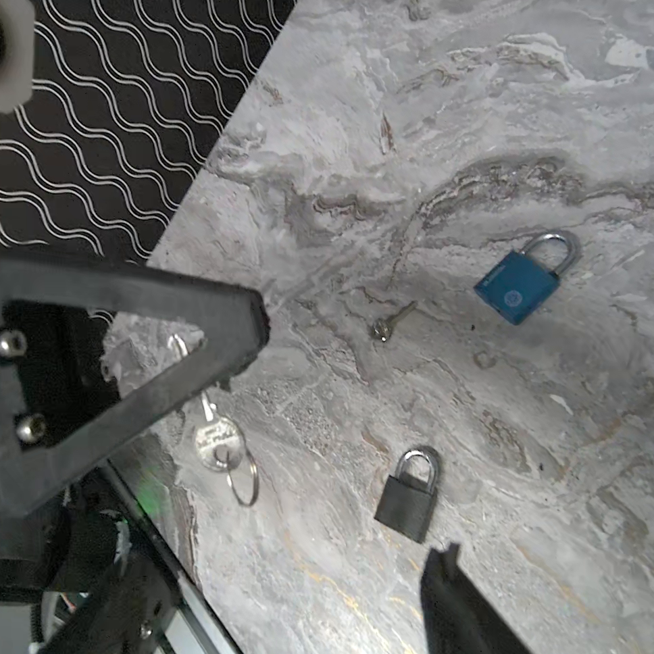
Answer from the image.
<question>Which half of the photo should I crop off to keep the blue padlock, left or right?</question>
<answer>left</answer>
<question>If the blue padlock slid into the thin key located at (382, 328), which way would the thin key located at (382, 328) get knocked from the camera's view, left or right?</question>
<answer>left</answer>
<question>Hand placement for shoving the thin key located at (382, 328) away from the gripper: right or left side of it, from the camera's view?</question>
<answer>left</answer>
